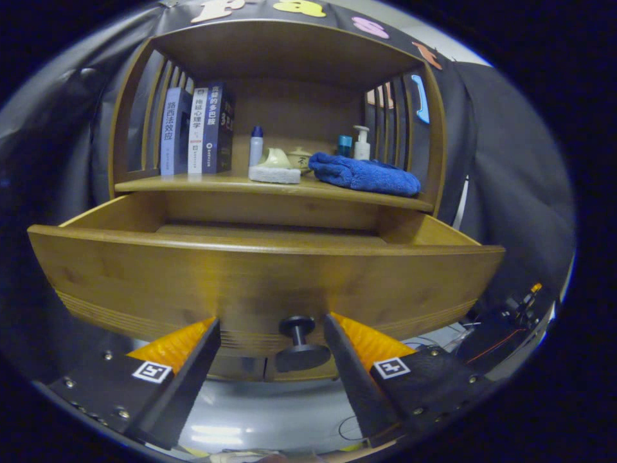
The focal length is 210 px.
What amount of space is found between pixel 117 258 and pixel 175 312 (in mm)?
66

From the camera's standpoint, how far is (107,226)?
17.6 cm

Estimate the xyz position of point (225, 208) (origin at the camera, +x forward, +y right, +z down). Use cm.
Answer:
(42.4, -17.6, -5.8)

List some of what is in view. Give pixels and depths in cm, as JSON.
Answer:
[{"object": "pump bottle", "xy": [362, 143], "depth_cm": 53.3}, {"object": "drawer", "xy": [268, 270], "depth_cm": 12.6}, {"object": "countertop", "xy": [216, 184], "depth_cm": 26.1}, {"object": "blue towel", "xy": [364, 175], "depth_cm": 31.8}, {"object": "white sponge-like block", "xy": [274, 174], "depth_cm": 29.1}, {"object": "small bottle", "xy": [256, 145], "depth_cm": 47.2}]

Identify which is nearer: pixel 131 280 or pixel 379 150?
pixel 131 280

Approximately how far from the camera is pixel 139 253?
105mm

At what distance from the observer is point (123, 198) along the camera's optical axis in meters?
0.21

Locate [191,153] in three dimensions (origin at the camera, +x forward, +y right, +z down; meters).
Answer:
(0.392, -0.254, -0.209)

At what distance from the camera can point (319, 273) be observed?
0.439ft

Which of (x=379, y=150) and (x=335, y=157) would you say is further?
(x=379, y=150)

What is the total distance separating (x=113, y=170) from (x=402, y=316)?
1.424ft

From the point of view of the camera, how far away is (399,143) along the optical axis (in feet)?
1.41

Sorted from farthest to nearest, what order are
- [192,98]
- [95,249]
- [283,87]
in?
[283,87] → [192,98] → [95,249]

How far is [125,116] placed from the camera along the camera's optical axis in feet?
0.60

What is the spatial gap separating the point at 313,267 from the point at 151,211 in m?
0.36

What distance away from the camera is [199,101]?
1.134ft

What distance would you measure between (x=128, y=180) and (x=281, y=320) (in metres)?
0.35

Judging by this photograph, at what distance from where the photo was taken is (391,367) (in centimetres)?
6.9
